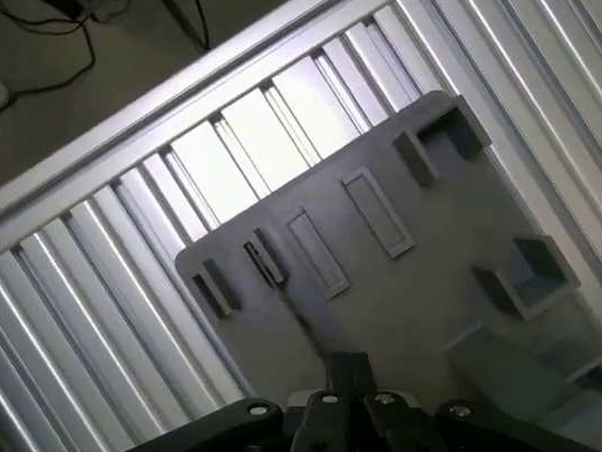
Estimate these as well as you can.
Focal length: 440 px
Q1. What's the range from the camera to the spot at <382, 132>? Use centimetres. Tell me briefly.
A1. The z-distance from the camera to the spot at <382, 132> is 27.8 cm.

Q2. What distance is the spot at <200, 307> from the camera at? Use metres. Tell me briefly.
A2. The distance between the lens and the spot at <200, 307> is 0.271 m.

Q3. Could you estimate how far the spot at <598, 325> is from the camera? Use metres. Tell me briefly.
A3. From the viewpoint of this photo, the spot at <598, 325> is 0.278 m away.

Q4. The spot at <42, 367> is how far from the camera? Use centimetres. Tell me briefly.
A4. Looking through the camera, the spot at <42, 367> is about 29.5 cm away.

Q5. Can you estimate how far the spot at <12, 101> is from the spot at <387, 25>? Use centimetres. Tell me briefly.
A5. Measured point to point, the spot at <387, 25> and the spot at <12, 101> are 122.4 cm apart.

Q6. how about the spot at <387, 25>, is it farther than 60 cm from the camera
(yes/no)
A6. no

